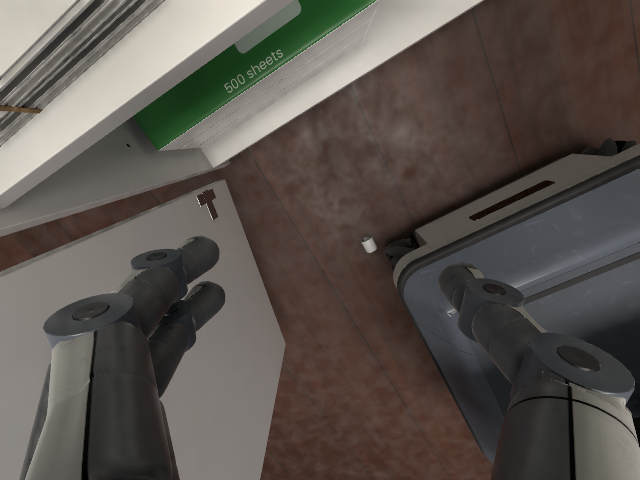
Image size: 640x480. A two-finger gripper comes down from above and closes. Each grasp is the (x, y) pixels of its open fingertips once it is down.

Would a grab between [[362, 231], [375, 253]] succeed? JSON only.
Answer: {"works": true}

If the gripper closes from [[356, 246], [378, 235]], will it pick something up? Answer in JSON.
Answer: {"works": true}

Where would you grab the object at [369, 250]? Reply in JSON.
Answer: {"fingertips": [[359, 247], [377, 238]]}

